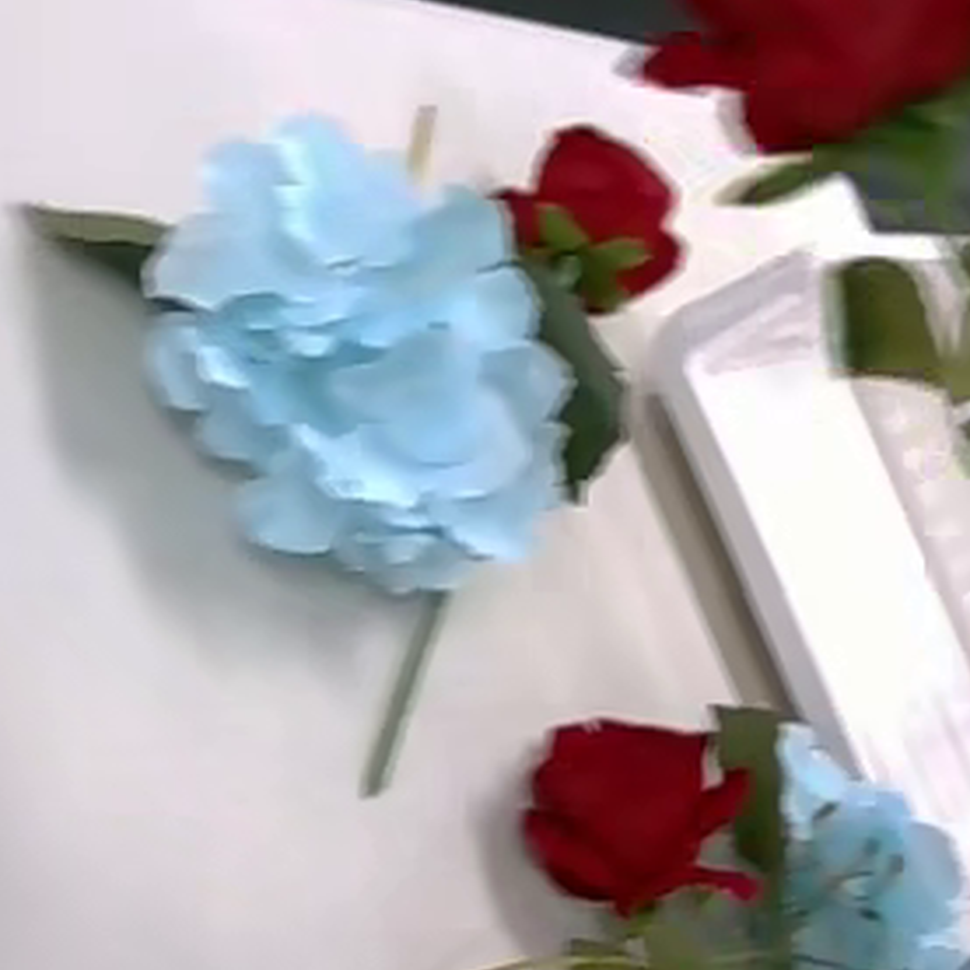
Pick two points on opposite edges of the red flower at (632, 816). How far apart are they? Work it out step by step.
True size ~ 8.1 cm
Endpoints: (523, 827), (739, 807)
Size in pixels = sqrt((739 - 523)**2 + (827 - 807)**2) = 217 px
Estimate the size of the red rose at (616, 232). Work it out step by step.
True size ~ 7.8 cm
Endpoints: (540, 165), (666, 276)
Size in pixels = sqrt((666 - 540)**2 + (276 - 165)**2) = 168 px
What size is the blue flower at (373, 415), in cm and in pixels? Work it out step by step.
True size ~ 15.9 cm
Endpoints: (266, 142), (443, 591)
Size in pixels = sqrt((443 - 266)**2 + (591 - 142)**2) = 483 px
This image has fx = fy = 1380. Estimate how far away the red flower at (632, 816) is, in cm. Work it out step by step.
Depth = focal length * true size / size in pixels = 1380 * 8.1 / 217 = 51.5 cm
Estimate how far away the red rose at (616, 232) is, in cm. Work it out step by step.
Depth = focal length * true size / size in pixels = 1380 * 7.8 / 168 = 64.1 cm
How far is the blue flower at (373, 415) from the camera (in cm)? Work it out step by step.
Depth = focal length * true size / size in pixels = 1380 * 15.9 / 483 = 45.4 cm
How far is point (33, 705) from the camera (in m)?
0.388
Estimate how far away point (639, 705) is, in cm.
60.8
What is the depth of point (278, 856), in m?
0.435
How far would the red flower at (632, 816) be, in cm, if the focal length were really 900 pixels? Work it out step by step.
Depth = focal length * true size / size in pixels = 900 * 8.1 / 217 = 33.6 cm
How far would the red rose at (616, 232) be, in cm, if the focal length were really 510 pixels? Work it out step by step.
Depth = focal length * true size / size in pixels = 510 * 7.8 / 168 = 23.7 cm
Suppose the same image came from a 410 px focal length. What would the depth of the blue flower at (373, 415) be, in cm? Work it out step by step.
Depth = focal length * true size / size in pixels = 410 * 15.9 / 483 = 13.5 cm
